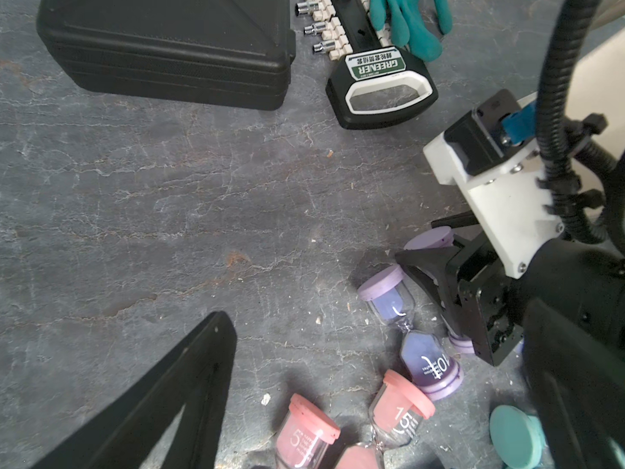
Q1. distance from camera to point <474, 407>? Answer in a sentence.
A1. The depth is 298 mm.

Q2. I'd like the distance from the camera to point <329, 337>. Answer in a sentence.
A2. The camera is 279 mm from point <329, 337>.

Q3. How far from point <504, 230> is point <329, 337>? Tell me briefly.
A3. ~174 mm

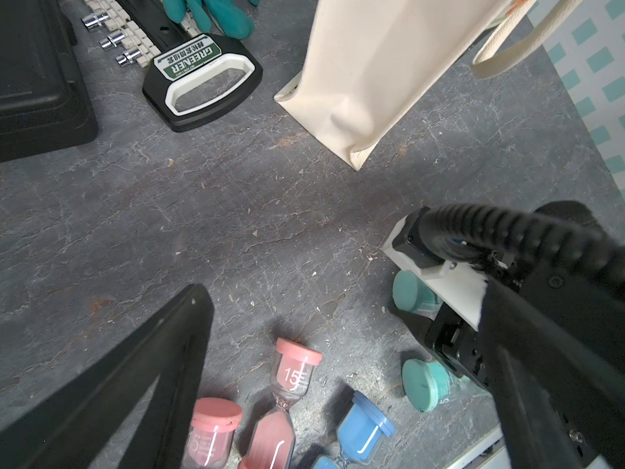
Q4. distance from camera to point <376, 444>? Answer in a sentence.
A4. The depth is 241 mm.

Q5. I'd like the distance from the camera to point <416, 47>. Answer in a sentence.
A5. The camera is 201 mm from point <416, 47>.

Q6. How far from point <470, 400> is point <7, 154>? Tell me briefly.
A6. ~543 mm

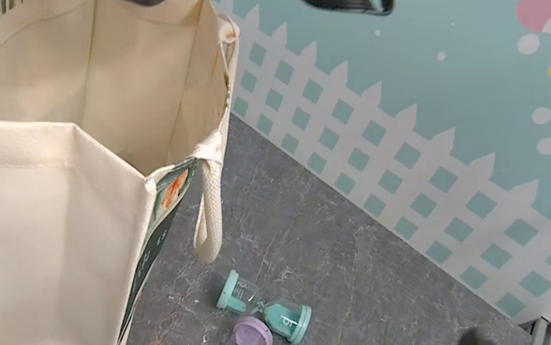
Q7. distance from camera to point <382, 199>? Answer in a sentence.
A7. The depth is 756 mm.

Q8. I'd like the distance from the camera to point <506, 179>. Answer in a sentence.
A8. The camera is 682 mm from point <506, 179>.

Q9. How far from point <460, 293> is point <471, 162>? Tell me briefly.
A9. ~181 mm

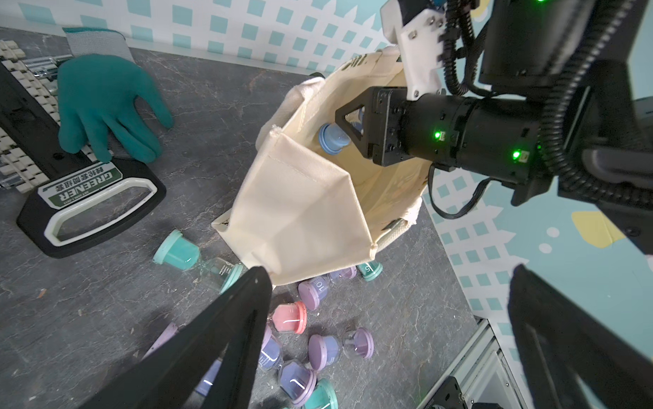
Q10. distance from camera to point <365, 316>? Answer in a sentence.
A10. The depth is 457 mm.

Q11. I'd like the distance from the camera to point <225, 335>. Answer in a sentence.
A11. The camera is 73 mm from point <225, 335>.

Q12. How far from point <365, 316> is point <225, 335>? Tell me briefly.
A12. ~430 mm

